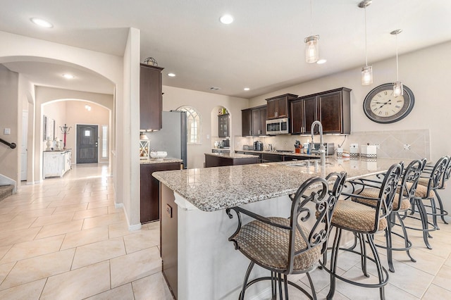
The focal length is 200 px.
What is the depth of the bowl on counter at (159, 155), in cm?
337.2
